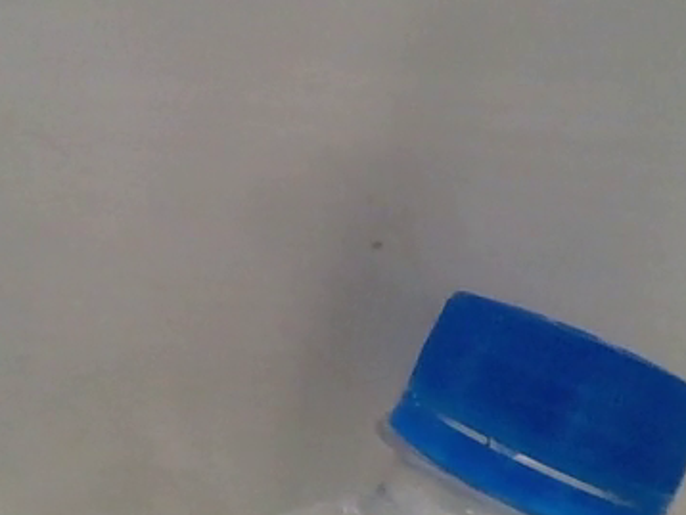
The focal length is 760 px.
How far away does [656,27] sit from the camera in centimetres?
10.3

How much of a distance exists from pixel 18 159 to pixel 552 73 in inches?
2.92

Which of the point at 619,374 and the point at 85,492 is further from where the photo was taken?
the point at 85,492

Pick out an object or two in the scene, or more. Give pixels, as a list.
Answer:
- blue-capped clear bottle (531, 429)

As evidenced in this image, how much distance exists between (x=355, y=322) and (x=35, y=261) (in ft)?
0.152

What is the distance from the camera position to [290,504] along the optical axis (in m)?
0.106

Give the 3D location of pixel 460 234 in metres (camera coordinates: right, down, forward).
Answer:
(0.016, -0.003, 0.104)

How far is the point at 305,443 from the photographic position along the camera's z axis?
0.106 meters

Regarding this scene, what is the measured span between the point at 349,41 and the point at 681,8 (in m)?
0.043

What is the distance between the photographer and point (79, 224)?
0.344ft

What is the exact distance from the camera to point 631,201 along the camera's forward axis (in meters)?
0.104

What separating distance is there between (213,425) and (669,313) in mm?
65

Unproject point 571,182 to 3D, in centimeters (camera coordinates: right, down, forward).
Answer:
(3.1, -1.0, 10.4)

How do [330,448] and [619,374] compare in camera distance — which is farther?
[330,448]

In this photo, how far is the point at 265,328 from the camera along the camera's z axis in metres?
0.105

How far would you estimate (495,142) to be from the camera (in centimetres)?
10.4

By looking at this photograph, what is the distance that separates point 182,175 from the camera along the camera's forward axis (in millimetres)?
104
